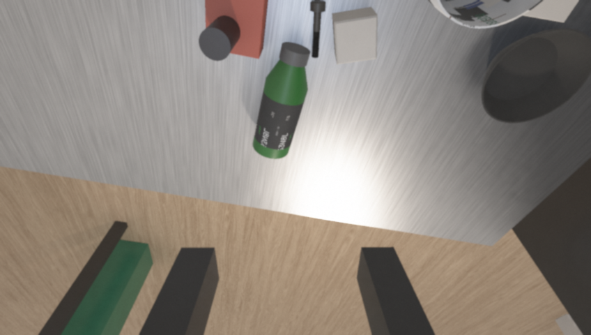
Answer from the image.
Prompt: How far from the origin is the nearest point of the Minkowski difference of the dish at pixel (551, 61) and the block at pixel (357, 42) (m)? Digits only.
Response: 0.115

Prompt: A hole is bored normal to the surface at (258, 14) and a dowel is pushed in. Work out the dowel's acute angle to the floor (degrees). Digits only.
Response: 90

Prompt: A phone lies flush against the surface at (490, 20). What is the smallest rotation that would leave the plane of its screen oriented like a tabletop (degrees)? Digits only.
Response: 89

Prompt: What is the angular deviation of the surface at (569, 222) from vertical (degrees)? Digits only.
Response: 0

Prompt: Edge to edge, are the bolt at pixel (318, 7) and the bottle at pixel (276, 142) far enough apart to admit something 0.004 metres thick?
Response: Yep

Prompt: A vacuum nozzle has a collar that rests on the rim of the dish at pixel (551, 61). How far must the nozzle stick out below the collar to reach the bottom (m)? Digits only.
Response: 0.027

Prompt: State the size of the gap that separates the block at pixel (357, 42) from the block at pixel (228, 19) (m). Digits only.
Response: 0.064

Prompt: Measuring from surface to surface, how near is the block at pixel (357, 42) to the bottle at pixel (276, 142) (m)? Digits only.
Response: 0.025

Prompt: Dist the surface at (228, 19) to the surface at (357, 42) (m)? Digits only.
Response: 0.120

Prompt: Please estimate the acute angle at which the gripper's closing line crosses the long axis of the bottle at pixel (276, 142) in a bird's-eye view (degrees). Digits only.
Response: 76

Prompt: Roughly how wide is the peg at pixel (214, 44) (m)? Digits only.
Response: 0.026

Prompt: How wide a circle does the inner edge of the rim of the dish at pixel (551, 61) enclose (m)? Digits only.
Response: 0.095

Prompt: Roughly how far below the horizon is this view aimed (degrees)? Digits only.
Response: 50

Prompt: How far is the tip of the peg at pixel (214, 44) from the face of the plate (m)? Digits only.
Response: 0.043

